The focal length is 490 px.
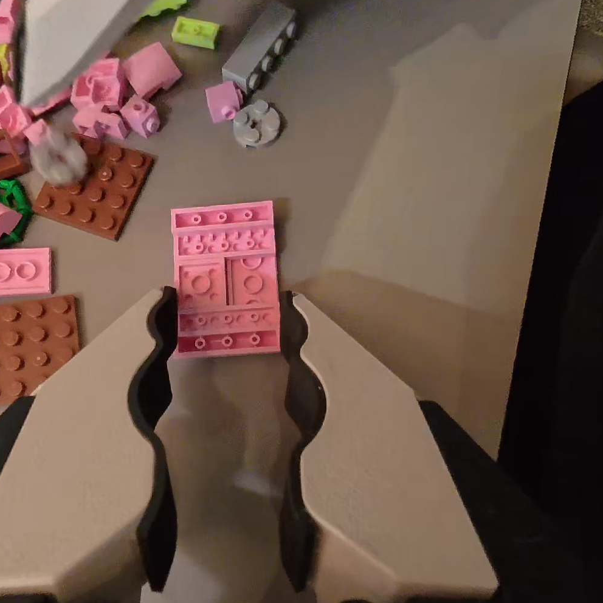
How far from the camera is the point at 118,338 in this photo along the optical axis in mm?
110

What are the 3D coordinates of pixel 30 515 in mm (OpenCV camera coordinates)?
(-40, 32, 64)

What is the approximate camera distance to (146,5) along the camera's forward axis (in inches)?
4.91

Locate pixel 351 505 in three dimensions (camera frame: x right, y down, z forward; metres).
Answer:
(0.007, 0.031, 0.073)

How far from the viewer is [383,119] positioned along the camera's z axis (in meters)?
0.180

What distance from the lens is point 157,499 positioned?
6.9 cm

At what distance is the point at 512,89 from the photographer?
185 mm

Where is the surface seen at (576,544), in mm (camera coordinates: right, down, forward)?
(69, 63, 129)

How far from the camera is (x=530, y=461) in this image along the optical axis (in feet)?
0.473

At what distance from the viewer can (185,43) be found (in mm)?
184

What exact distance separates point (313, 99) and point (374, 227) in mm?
52

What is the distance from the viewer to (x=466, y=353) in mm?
154

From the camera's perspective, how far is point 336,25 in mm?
192
